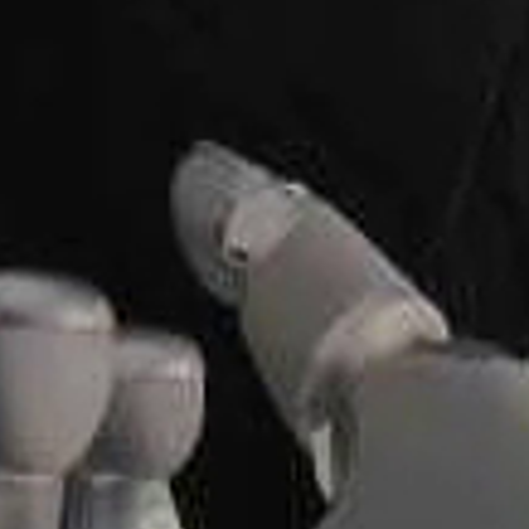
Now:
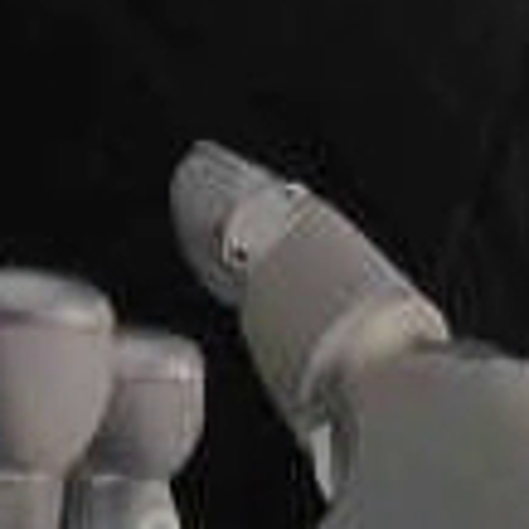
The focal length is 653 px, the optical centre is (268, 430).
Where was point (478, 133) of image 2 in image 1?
[479, 98]
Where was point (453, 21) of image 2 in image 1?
out of view
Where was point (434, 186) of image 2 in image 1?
[435, 150]
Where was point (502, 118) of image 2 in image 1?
[503, 84]
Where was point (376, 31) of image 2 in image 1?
out of view
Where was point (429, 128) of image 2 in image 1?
[430, 91]
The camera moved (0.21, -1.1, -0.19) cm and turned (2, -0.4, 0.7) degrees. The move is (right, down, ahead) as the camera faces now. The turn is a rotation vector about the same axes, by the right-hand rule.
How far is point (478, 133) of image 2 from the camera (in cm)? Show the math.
Same point in image 1: (479, 98)
Lens distortion: too large to triangulate
Depth ~ 77.4 cm
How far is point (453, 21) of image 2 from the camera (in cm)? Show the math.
Same point in image 1: out of view, so can't triangulate
Depth ~ 76.9 cm
